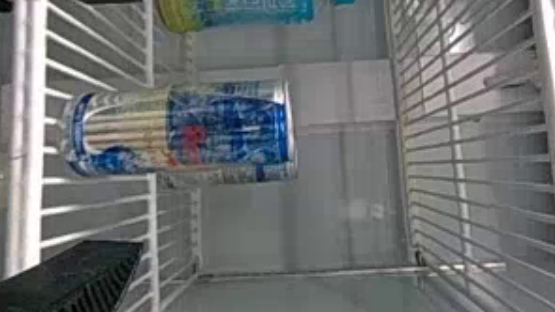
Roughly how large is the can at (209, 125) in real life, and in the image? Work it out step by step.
Real size ≈ 13.0 cm
Endpoints: (64, 135), (291, 121)
Apparent size = √((291 − 64)² + (135 − 121)²) = 227 px
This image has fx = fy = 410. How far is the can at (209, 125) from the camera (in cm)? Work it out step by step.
Depth = focal length × real size / apparent size = 410 × 13.0 / 227 = 23.5 cm
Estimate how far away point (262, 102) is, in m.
0.230
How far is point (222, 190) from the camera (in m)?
0.553
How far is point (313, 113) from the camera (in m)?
0.552
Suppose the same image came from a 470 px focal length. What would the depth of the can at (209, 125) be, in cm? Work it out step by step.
Depth = focal length × real size / apparent size = 470 × 13.0 / 227 = 26.9 cm
